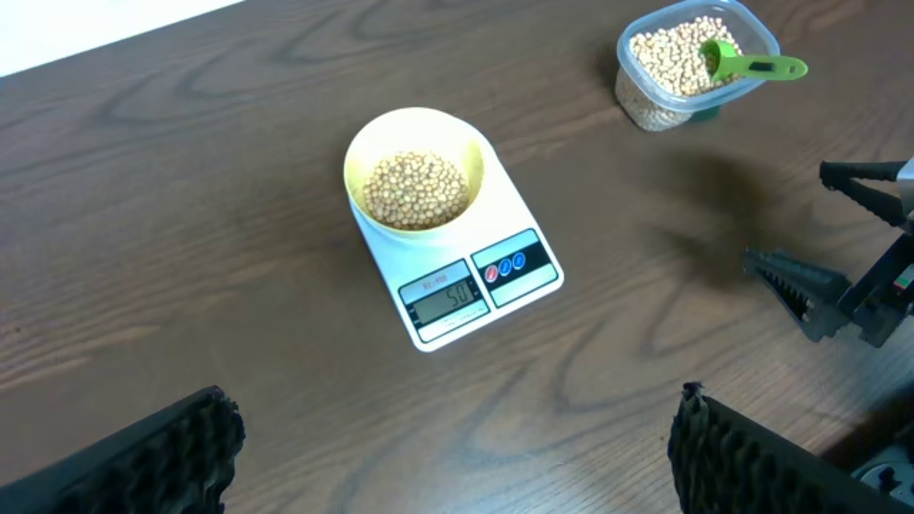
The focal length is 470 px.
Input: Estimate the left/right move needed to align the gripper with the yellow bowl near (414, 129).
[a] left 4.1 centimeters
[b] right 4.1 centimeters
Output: [a]
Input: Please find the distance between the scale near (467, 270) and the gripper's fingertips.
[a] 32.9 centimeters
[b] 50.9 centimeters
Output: [a]
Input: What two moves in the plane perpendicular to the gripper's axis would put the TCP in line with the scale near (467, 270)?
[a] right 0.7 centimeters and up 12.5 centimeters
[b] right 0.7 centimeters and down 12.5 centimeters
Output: [b]
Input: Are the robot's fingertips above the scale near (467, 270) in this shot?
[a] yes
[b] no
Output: [b]
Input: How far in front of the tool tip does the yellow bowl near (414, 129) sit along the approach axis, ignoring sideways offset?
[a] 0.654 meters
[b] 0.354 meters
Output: [b]
